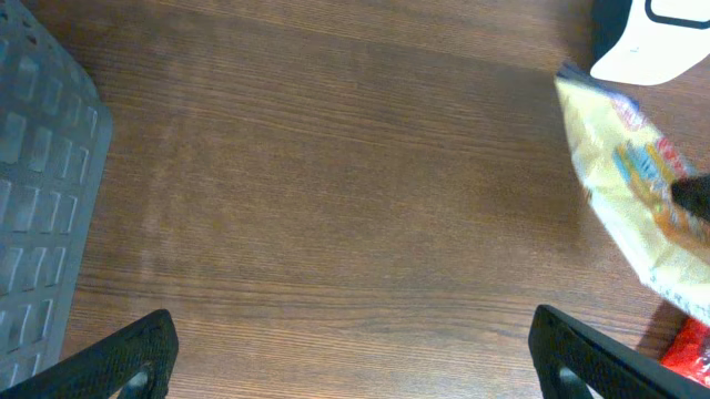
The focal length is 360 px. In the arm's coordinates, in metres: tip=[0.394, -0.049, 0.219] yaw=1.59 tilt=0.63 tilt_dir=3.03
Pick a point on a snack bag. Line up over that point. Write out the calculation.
Snack bag: pixel (629, 164)
Going straight down, the gripper lands at: (328, 282)
Error right in the image ≈ 0.206 m
Error up in the image ≈ 0.087 m
Image right, in the arm's axes = (cos(yaw), sin(yaw)) = (cos(1.59), sin(1.59)) = (-0.019, 1.000)
Image up, in the arm's axes = (-sin(yaw), cos(yaw)) = (-1.000, -0.019)
Move = error right × image right + error up × image up = 0.206 × (-0.019, 1.000) + 0.087 × (-1.000, -0.019) = (-0.091, 0.204) m
Goal = tip + move = (0.394, -0.049) + (-0.091, 0.204) = (0.303, 0.155) m
Length of the move = √((-0.091)² + 0.204²) = 0.223 m
Lined up already (within 0.02 m)? 0.223 ≥ 0.02, so no
